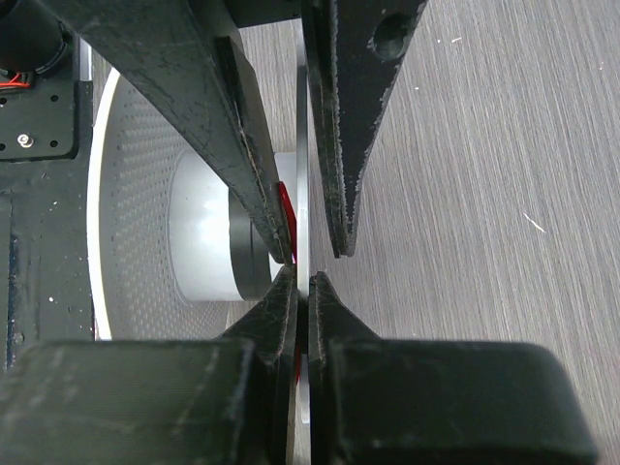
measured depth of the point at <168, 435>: 3.0cm
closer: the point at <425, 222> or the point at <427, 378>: the point at <427, 378>
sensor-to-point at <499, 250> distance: 32.4cm
